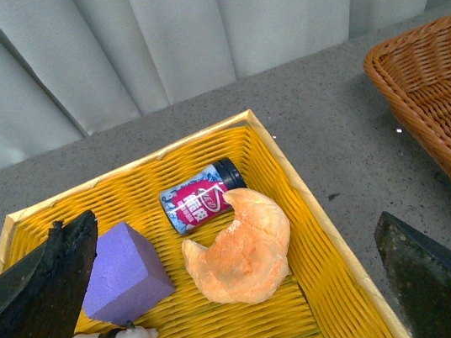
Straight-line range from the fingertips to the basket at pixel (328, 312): 19cm.
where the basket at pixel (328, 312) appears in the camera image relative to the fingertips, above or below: Below.
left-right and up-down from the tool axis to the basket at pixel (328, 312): 8cm to the right, then 15cm down.
